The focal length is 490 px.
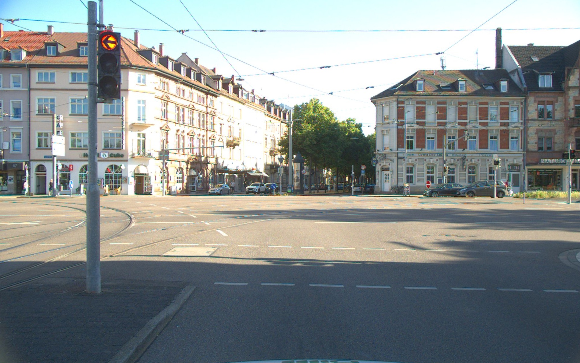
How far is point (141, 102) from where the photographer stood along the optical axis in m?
57.9

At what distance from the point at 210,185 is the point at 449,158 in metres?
35.7

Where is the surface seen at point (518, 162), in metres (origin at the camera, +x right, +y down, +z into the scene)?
(26.72, -1.82, 58.21)

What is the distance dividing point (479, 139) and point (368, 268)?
54.1 metres

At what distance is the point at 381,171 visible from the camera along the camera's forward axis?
5955 centimetres

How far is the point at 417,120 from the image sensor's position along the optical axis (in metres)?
57.9

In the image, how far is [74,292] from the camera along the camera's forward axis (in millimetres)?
6210

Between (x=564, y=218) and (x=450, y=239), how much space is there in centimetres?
950

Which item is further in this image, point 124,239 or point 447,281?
point 124,239

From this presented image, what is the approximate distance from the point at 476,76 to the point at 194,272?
60.7 metres

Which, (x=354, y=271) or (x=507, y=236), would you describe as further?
(x=507, y=236)

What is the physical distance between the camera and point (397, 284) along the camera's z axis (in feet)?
23.8

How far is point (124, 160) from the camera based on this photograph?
2245 inches

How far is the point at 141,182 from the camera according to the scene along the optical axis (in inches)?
2545

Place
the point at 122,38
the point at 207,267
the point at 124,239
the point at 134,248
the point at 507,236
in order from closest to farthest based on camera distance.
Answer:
the point at 122,38 < the point at 207,267 < the point at 134,248 < the point at 124,239 < the point at 507,236

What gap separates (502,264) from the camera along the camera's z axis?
912cm

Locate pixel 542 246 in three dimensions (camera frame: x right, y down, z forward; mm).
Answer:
(5955, 1539, 11695)

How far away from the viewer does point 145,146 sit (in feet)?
191

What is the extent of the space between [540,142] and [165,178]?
4528 cm

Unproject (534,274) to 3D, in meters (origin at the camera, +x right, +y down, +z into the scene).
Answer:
(4.05, 1.55, 8.24)

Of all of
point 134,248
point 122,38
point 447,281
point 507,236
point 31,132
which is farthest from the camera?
point 31,132

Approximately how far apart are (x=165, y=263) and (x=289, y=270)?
2.11 meters

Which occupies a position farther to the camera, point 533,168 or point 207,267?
point 533,168
